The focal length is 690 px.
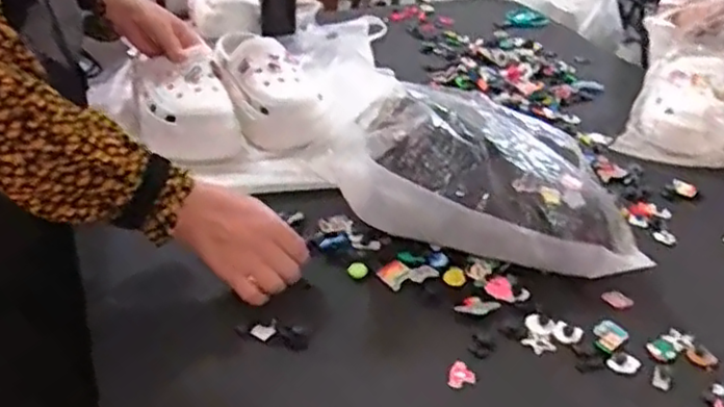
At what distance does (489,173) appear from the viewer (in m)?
0.685

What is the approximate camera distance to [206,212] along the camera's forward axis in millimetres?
628

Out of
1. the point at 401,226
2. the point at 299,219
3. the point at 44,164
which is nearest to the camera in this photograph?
the point at 44,164

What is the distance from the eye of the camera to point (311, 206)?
0.799m

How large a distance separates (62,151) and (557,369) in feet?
1.519

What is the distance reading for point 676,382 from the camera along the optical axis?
597mm

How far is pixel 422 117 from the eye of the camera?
0.690 m

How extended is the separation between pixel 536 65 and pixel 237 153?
58.6 cm

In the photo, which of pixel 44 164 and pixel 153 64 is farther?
pixel 153 64

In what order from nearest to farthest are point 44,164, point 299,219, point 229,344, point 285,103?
point 44,164, point 229,344, point 299,219, point 285,103

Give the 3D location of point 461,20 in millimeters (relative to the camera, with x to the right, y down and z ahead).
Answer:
(207, -381, 1421)

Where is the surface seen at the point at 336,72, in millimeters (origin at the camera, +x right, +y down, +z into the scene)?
(-38, -194, 1014)

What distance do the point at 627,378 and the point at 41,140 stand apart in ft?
1.760

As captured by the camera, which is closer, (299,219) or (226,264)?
(226,264)

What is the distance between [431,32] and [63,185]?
90.0 cm

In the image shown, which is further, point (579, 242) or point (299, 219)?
point (299, 219)

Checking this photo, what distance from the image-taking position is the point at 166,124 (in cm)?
85.0

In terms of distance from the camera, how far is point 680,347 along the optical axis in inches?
24.89

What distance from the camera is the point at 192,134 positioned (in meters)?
0.857

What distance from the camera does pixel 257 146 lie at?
0.890m

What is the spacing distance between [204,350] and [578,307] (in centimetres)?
35.6

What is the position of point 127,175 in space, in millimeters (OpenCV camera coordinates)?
(-204, -25, 602)

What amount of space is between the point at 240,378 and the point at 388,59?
2.457ft
